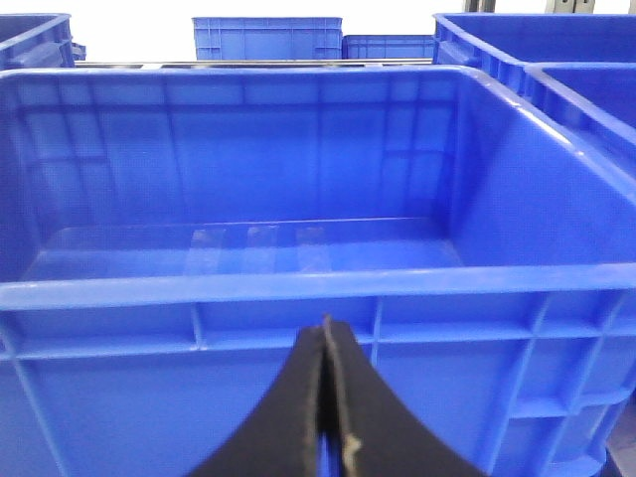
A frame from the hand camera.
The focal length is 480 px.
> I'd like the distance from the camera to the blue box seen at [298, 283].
17.6 cm.
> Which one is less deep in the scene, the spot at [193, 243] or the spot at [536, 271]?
The spot at [536, 271].
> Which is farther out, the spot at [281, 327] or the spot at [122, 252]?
The spot at [122, 252].
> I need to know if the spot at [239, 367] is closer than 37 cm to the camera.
Yes.
